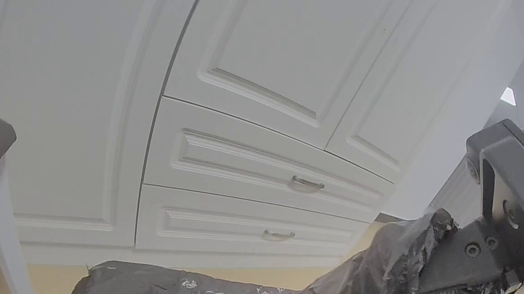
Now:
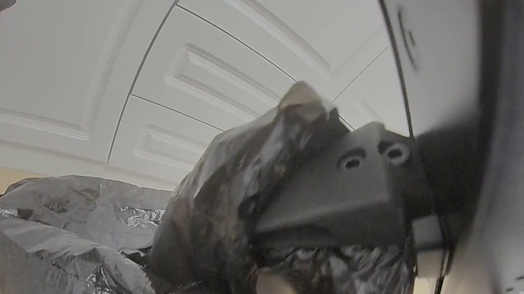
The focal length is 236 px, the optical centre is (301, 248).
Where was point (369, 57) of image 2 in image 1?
[350, 95]
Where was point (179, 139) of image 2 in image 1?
[196, 213]
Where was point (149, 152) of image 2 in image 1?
[171, 230]
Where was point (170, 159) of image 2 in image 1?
[191, 232]
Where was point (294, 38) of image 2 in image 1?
[278, 98]
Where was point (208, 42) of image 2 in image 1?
[201, 123]
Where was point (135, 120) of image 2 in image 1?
[152, 205]
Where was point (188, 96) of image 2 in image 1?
[195, 175]
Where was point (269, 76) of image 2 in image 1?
[265, 139]
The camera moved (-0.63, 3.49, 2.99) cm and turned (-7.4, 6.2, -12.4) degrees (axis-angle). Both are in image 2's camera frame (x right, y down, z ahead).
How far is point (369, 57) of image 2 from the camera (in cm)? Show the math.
In image 1: (350, 95)
Lens distortion: too large to triangulate
Depth by eye ≈ 44.2 cm
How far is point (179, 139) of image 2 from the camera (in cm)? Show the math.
In image 1: (196, 213)
Lens distortion: too large to triangulate
Depth by eye ≈ 46.7 cm
